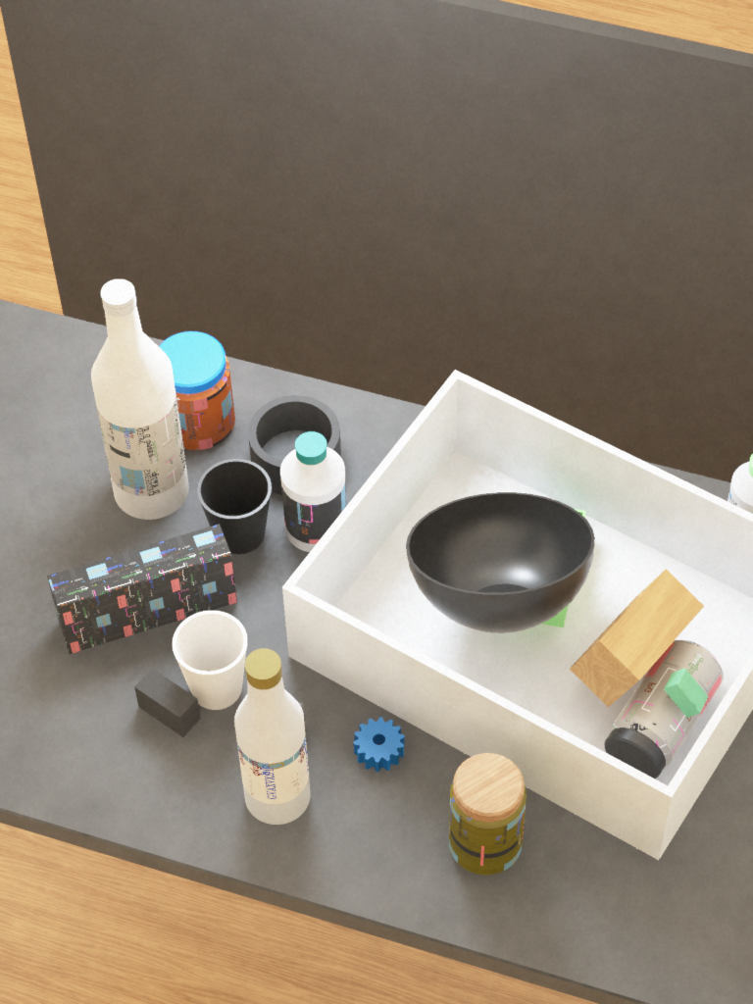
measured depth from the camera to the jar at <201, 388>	2.13m.
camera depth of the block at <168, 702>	1.99m.
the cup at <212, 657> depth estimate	2.04m.
